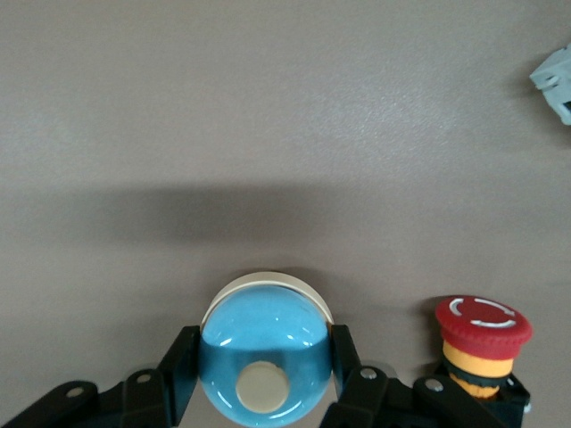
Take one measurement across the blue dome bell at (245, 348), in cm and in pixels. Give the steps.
True size: about 5.3 cm
Edge pixels: (199, 347), (331, 352)
Apparent size = sqrt((331 - 199)^2 + (352 - 347)^2) = 132 px
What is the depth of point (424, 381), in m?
0.107
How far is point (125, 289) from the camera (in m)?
0.177
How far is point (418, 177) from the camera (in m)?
0.165
